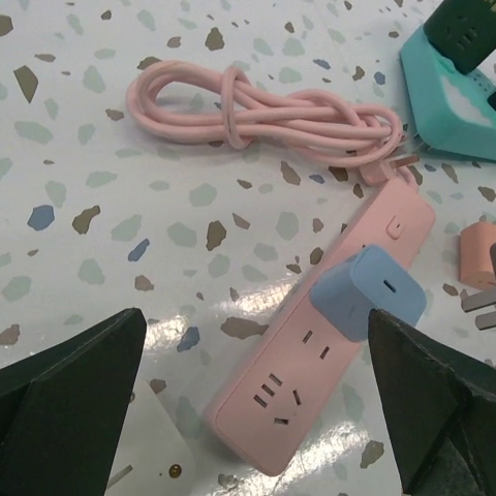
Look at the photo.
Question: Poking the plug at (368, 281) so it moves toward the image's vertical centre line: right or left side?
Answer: right

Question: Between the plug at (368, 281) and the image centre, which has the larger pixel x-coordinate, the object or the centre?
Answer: the object

